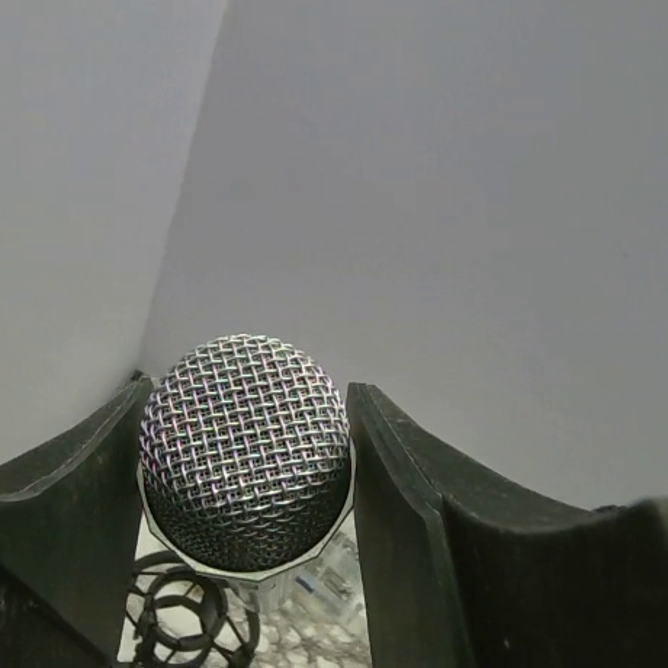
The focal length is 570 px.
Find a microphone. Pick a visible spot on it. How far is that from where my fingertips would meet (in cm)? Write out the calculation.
Where the fingertips would meet: at (256, 398), depth: about 14.9 cm
Microphone: at (246, 449), depth: about 10.6 cm
Forward = object depth - fingertip depth = 10.6 - 14.9 = -4.3 cm
Right of the fingertips: about 0.0 cm
Down from the fingertips: about 0.4 cm
Total distance = sqrt(forward^2 + right^2 + down^2) = sqrt((-4.3)^2 + 0.0^2 + 0.4^2) = 4.3 cm
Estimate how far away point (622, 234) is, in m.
0.689
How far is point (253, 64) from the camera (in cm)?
70.4
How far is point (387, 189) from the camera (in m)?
0.736
